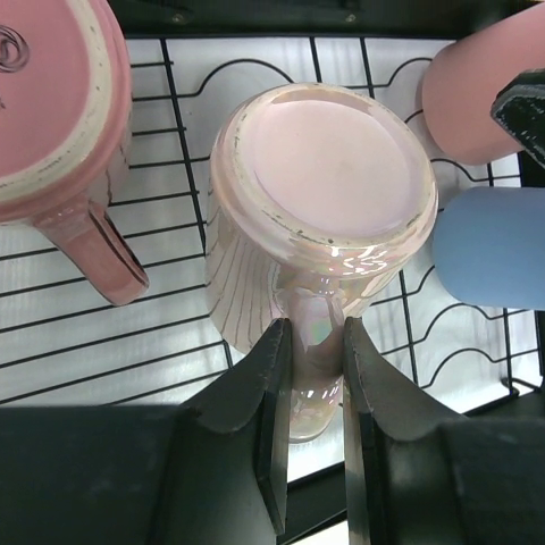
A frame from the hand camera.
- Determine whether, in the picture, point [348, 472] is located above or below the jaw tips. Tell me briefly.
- Point [348, 472] appears below the jaw tips in the picture.
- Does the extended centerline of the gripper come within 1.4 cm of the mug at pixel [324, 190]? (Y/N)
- N
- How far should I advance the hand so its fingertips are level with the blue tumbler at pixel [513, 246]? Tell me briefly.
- 9.6 cm along the approach axis.
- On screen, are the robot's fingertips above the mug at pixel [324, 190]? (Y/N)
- N.
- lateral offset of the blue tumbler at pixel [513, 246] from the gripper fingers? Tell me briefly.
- Something like 11.4 cm to the right.
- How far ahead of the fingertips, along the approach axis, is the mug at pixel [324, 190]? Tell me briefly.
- Estimated 3.7 cm.
